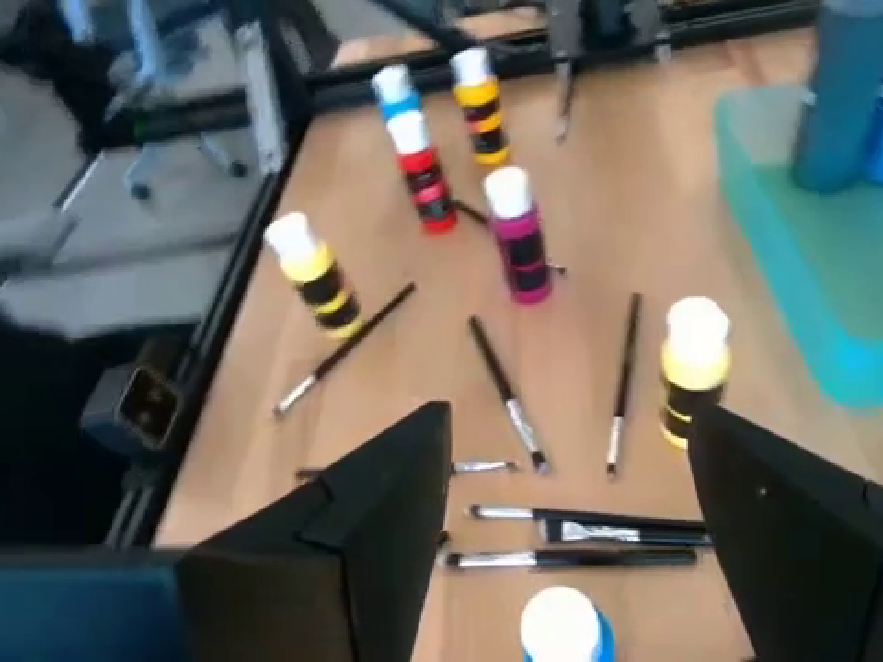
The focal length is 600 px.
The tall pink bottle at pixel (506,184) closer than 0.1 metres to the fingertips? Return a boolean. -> False
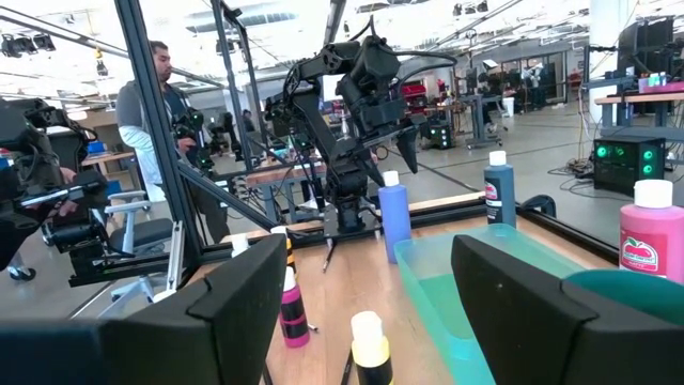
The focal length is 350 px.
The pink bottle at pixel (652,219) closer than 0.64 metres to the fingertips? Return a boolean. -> True
